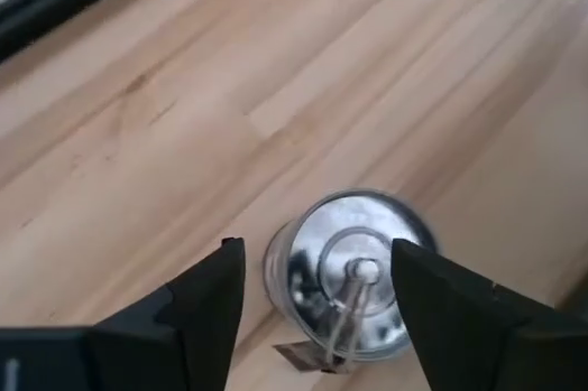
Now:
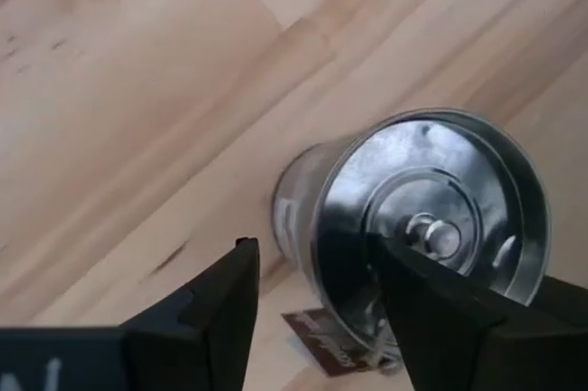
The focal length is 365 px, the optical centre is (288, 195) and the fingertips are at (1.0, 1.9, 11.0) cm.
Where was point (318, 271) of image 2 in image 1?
[292, 300]
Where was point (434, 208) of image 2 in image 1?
[366, 252]
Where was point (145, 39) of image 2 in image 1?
[167, 151]
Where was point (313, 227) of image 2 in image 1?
[285, 268]
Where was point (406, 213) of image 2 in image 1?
[347, 257]
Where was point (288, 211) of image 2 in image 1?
[272, 262]
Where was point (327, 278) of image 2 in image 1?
[299, 305]
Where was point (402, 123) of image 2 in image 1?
[339, 202]
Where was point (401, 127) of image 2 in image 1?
[339, 201]
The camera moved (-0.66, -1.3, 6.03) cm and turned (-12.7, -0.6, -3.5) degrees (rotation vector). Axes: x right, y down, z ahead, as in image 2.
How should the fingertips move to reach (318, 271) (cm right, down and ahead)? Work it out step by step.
Same point in image 1: (292, 300)
Lens distortion: small
With the camera's turn undone = (292, 300) rotated by (12.7, 0.6, 3.5) degrees = (292, 217)
Shift in y = 217 − 271 = -54 px
Pixels from centre = 217 − 195 = 22 px
Depth = (focal length × move down − pixels from centre × move ahead) / shift = (365 × (-1.3) − 22 × 6.03) / (-54) = (-474.5 − 132.66) / (-54) = -607.16 / (-54) = 11.2 cm
Right of the camera = (x − centre x) × depth / focal length = (318 − 288) × 11.2 / 365 = 0.9 cm
Down from the camera = (y − centre y) × depth / focal length = (271 − 195) × 11.2 / 365 = 2.3 cm
Offset = (right, down, depth) − fingertips = (0.9, 2.3, 11.2) − (1.0, 1.9, 11.0) = (-0.1, 0.4, 0.2) cm
Between the fingers? yes
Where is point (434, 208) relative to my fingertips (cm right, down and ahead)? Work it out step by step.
Same point in image 1: (366, 252)
Lens distortion: small
With the camera's turn undone = (366, 252) rotated by (12.7, 0.6, 3.5) degrees = (368, 175)
Shift in x = 368 − 434 = -66 px
Pixels from centre = 368 − 288 = 80 px
Depth = (focal length × move right − pixels from centre × move ahead) / shift = (365 × (-0.66) − 80 × 6.03) / (-66) = (-240.9 − 482.4) / (-66) = -723.3 / (-66) = 11.0 cm
Right of the camera = (x − centre x) × depth / focal length = (434 − 288) × 11.0 / 365 = 4.4 cm
Down from the camera = (y − centre y) × depth / focal length = (208 − 195) × 11.0 / 365 = 0.4 cm
Offset = (right, down, depth) − fingertips = (4.4, 0.4, 11.0) − (1.0, 1.9, 11.0) = (3.4, -1.5, 0.0) cm
Between the fingers? maybe
